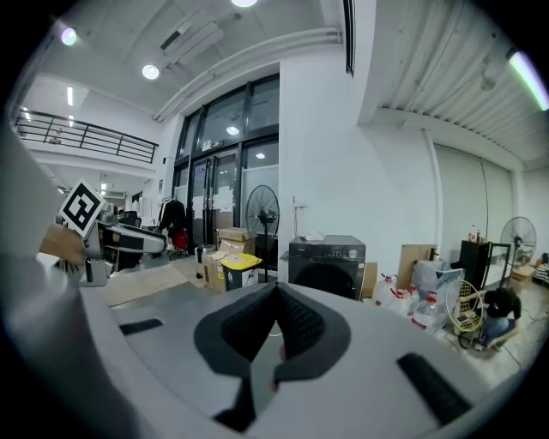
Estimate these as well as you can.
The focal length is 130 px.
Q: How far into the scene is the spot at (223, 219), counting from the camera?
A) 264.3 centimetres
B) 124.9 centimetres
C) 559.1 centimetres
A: A
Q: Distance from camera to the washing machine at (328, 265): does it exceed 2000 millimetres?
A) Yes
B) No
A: B
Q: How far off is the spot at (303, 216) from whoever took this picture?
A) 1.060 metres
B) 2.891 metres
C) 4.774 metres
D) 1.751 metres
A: D
